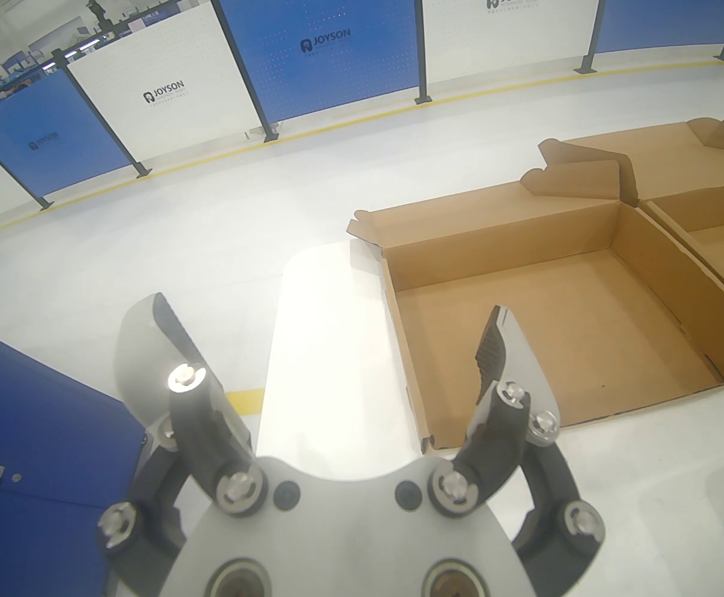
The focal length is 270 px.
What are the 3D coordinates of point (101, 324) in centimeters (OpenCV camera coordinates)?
(-142.7, 14.5, 140.6)

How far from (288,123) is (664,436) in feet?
9.820

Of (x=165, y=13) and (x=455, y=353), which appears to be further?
(x=165, y=13)

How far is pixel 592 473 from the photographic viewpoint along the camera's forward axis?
248 mm

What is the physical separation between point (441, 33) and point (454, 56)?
20.6cm

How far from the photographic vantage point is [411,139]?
6.649 feet

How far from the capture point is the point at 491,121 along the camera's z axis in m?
1.994

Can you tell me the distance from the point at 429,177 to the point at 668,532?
67.28 inches

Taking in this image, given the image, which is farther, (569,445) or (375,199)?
(375,199)

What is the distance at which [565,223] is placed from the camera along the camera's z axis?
0.373 meters

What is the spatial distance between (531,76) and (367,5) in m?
1.586

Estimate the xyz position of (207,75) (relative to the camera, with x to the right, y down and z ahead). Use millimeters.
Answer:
(-1269, -1827, 2113)

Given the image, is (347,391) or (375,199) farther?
(375,199)

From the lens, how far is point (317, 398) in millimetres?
329

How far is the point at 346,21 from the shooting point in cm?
187.9

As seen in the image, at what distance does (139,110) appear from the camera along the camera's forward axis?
2.277m

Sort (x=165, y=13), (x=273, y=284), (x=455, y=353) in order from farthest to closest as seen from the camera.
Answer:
(x=165, y=13), (x=273, y=284), (x=455, y=353)

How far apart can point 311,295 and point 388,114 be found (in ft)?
8.344

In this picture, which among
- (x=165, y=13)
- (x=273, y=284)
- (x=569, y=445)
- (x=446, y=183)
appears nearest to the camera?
(x=569, y=445)

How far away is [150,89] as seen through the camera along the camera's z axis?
7.113ft

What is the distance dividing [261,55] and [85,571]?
2.839m

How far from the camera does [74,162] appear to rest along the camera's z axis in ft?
8.351

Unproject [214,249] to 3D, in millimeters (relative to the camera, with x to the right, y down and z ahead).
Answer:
(-942, -309, 1656)
